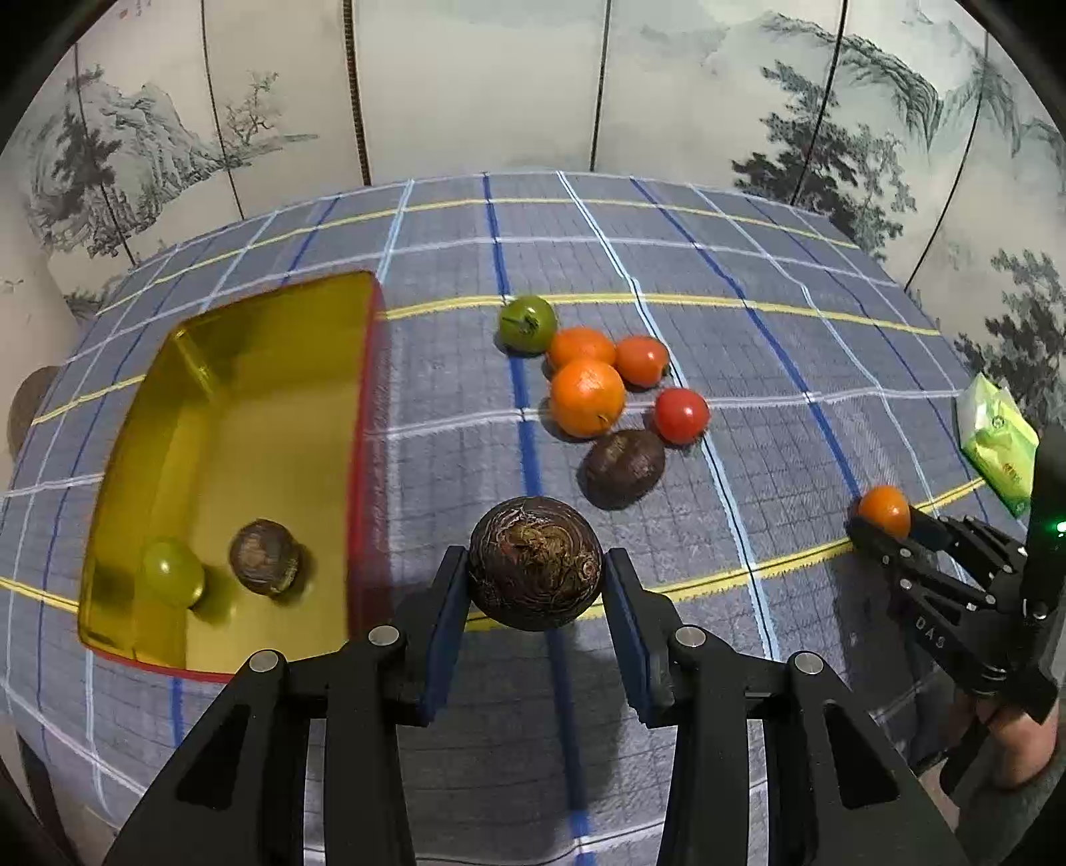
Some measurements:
1. Splitting the image down the middle, would the right piece hold more or less of the gold-lined red toffee tin at (x=267, y=374) than the left piece?
less
2. At a constant speed, which of the dark brown wrinkled fruit at (x=535, y=561) or the green tomato at (x=528, y=322) would the camera reach sooner if heading straight for it?
the dark brown wrinkled fruit
3. Is there more horizontal room between the gold-lined red toffee tin at (x=267, y=374) and the right edge of the photo than between it and the left edge?
yes
4. By the rule that equal-sized things look smaller with distance, which of two equal-sized objects at these positions would seem largest, the dark avocado or the dark brown wrinkled fruit at (x=535, y=561)?
the dark brown wrinkled fruit
